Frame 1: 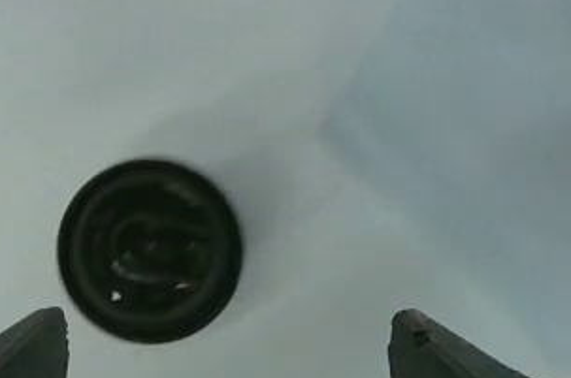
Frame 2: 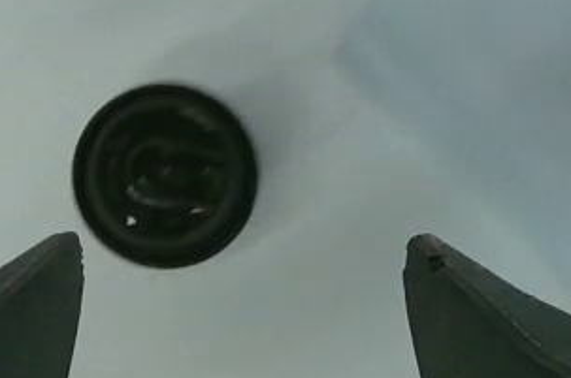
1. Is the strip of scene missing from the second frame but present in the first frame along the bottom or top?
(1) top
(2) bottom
1
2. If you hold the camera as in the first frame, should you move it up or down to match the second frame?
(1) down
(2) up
1
